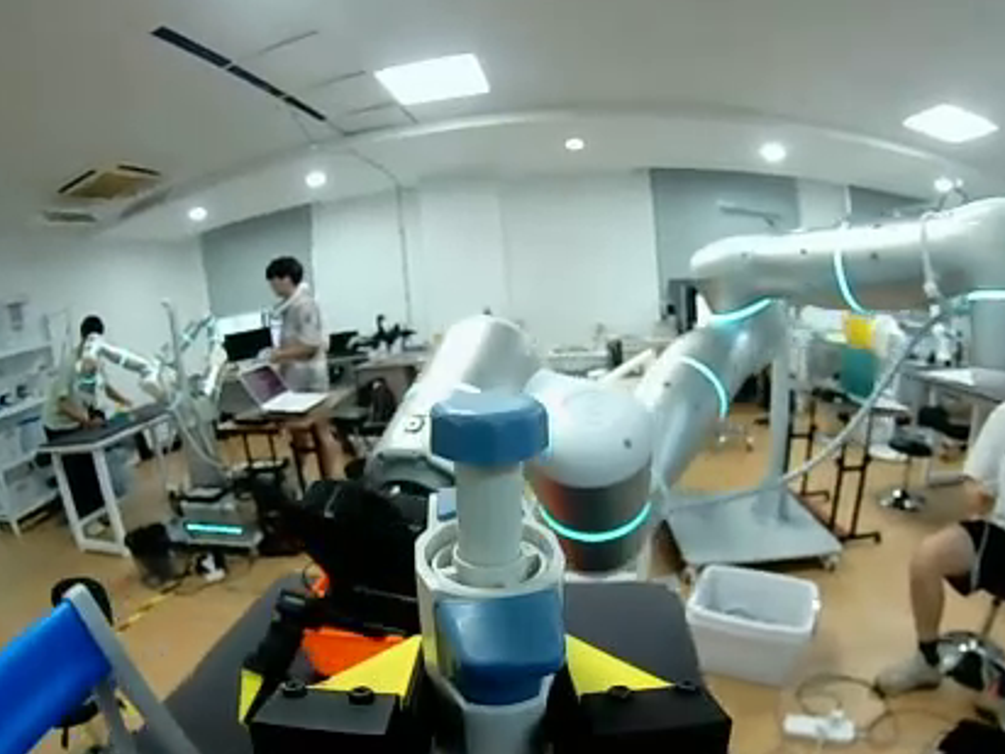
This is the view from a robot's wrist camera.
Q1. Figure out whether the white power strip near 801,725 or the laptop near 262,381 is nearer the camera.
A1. The white power strip is the nearer one.

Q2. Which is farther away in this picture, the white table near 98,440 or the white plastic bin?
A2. That would be the white table.

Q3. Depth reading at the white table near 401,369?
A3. Looks like 415.6 centimeters.

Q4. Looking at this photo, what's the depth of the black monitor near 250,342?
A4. That's 549.8 centimeters.

